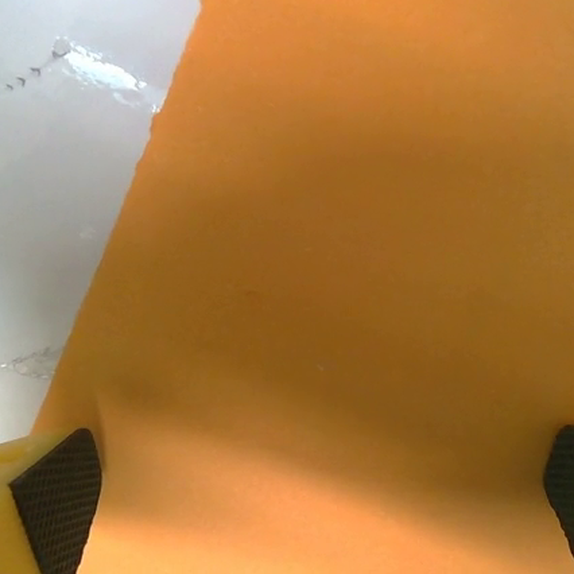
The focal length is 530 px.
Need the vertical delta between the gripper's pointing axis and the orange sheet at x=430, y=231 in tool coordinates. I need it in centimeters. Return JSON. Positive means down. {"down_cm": -3.7}
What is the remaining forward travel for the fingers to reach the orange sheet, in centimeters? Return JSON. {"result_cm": 1.2}
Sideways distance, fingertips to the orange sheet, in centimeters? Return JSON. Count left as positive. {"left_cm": -1.7}
